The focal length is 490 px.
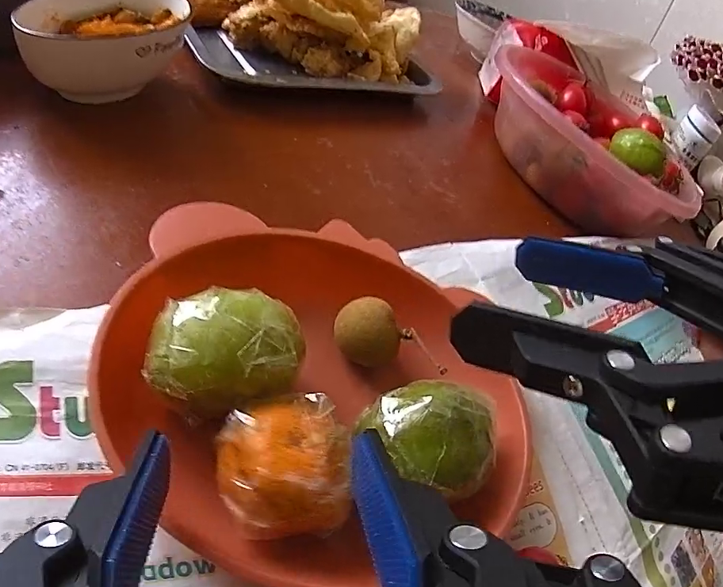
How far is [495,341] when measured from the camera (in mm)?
132

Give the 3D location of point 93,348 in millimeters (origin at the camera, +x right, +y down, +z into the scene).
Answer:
(-81, 16, 133)

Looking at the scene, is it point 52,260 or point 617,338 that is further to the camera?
point 52,260

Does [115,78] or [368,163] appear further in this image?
[368,163]

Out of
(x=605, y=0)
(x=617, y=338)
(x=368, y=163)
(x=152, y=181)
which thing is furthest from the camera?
(x=605, y=0)

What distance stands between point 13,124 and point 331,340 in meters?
0.229

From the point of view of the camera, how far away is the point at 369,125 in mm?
336

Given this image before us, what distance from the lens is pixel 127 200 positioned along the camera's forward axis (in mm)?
216

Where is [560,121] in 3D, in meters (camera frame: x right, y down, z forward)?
(0.135, -0.112, 0.291)

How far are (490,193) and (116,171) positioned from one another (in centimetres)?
24.1

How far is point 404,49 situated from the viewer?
37.3 centimetres

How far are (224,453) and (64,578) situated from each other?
71mm

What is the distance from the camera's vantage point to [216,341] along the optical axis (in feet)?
0.448

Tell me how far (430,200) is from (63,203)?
0.209 meters

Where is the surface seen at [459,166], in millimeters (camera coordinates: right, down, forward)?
(73, -91, 341)

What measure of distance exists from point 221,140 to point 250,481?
21.1cm

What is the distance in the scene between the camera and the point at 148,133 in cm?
25.4

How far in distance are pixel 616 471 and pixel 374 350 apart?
0.149 meters

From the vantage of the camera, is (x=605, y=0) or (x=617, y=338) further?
(x=605, y=0)

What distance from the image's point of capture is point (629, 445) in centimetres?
9.1

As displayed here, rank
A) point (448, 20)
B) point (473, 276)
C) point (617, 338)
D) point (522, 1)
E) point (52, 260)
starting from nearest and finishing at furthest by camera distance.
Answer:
1. point (617, 338)
2. point (52, 260)
3. point (473, 276)
4. point (448, 20)
5. point (522, 1)

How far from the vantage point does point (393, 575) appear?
7.7 cm

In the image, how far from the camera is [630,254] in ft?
0.542
